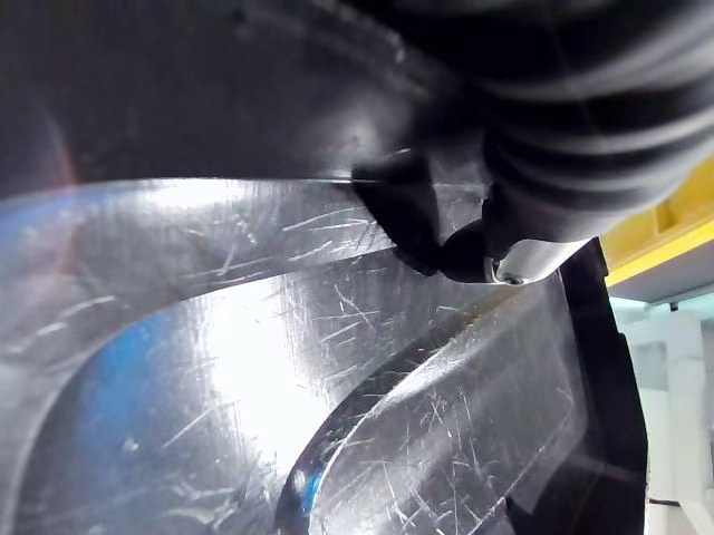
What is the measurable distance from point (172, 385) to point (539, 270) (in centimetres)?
8.3

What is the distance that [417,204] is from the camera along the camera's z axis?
4.00 inches

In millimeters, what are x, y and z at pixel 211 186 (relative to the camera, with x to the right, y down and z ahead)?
(-31, -18, 68)

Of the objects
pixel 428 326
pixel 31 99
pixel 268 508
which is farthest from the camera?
pixel 428 326

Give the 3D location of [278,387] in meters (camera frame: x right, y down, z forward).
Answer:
(-0.019, 0.024, 0.073)

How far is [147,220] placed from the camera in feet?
0.200

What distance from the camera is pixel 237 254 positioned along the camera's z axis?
0.230 ft

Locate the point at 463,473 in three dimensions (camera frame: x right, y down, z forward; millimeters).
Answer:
(32, 63, 109)

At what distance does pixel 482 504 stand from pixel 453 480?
0.057 feet

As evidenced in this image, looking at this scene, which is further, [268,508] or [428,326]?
[428,326]

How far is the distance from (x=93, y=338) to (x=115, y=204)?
0.90 inches

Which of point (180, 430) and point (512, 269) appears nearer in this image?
point (180, 430)

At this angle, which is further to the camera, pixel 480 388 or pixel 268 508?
pixel 480 388

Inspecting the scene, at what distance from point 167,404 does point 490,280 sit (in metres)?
0.080

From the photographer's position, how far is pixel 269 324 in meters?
0.073

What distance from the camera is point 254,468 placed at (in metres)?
0.068

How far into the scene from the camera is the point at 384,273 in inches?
3.75

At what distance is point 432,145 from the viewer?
83mm

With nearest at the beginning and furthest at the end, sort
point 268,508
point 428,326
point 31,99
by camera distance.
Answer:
1. point 31,99
2. point 268,508
3. point 428,326

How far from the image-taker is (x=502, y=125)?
5.5 centimetres

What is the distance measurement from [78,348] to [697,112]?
0.092 meters

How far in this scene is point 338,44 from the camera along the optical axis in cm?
5.3

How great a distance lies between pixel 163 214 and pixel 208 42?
0.098 ft
